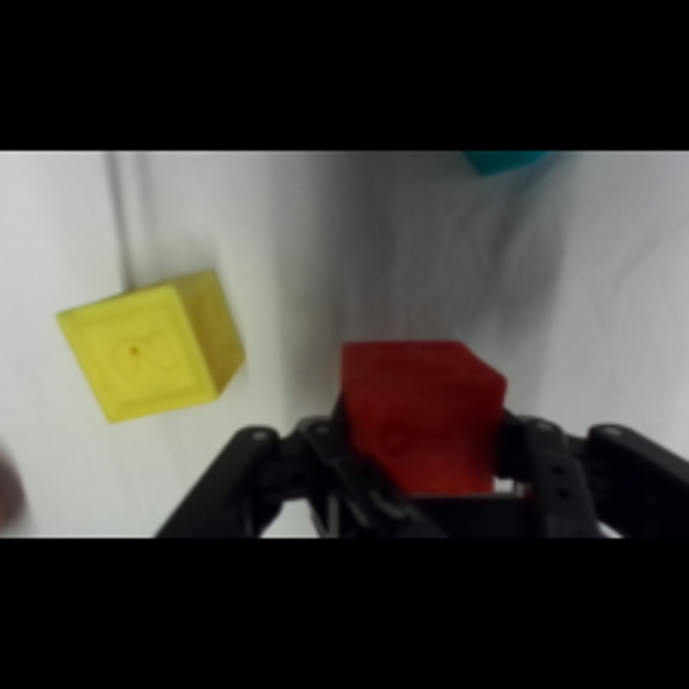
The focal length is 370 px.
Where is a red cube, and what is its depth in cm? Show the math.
Position in the image: (419, 416)
Edges: (346, 419), (499, 419)
Apparent size = 499 - 346 = 153 px
True size ≈ 5.3 cm
Depth = focal length × true size / apparent size = 370 × 5.3 / 153 = 12.8 cm
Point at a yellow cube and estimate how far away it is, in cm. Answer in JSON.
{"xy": [152, 346], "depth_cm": 16.7}
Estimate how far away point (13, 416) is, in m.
0.23
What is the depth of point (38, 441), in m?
0.24
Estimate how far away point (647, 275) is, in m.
0.20
